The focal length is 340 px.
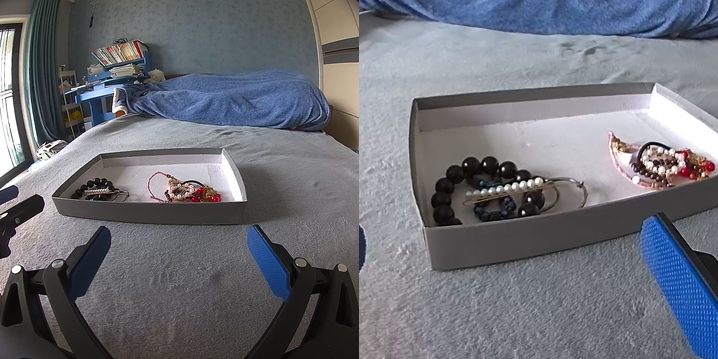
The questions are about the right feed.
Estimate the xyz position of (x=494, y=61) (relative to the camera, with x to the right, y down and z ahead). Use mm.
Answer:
(-72, -196, 550)

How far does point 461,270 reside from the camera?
19.7cm

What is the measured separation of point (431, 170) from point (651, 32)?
0.890 metres

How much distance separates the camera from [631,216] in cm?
22.0

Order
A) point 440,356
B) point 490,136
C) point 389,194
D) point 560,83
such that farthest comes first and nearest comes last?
point 560,83, point 490,136, point 389,194, point 440,356

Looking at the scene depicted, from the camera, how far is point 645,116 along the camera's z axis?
0.399 meters

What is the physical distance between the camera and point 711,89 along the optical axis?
54.4 centimetres

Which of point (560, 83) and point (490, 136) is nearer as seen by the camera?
point (490, 136)

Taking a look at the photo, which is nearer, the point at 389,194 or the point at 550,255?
the point at 550,255

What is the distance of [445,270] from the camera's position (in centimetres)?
19.5

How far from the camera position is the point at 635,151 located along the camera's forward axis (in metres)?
0.329

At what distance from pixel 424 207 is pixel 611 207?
115 mm

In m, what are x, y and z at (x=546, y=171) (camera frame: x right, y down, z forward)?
(0.006, -0.007, 0.294)

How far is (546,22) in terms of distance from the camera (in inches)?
35.71

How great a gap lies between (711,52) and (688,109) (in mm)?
622

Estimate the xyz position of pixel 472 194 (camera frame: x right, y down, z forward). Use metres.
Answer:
(-0.046, 0.011, 0.237)

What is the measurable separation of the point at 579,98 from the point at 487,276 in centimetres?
24.4

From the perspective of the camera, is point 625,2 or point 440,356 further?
point 625,2

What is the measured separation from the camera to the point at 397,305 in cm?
16.9

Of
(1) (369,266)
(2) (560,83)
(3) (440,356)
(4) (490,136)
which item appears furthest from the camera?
(2) (560,83)

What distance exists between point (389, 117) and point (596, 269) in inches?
10.97

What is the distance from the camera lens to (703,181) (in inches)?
9.11

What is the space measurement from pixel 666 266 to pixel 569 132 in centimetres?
27.1
